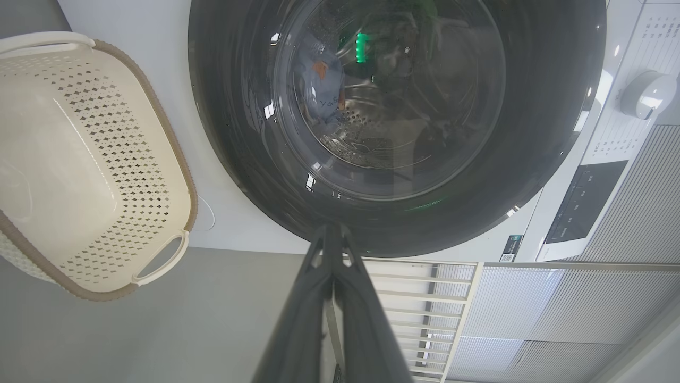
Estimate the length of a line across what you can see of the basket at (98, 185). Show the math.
Physical span ≈ 30.2 cm
Edge pixels: (98, 40), (98, 300)
Span in the image = 300 − 40 = 260 px
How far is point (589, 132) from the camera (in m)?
0.309
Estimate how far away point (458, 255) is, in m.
0.450
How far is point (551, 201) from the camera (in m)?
0.369
